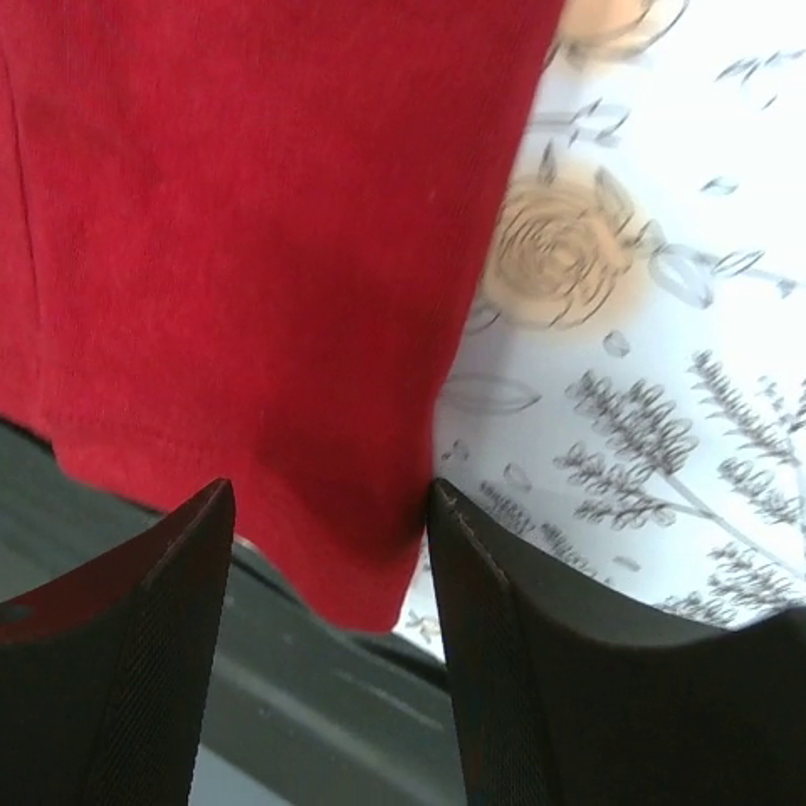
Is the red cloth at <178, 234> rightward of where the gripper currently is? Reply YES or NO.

NO.

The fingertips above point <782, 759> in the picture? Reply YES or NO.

YES.

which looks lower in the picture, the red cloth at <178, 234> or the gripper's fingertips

The gripper's fingertips.

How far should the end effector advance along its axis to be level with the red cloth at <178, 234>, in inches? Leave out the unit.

1.3

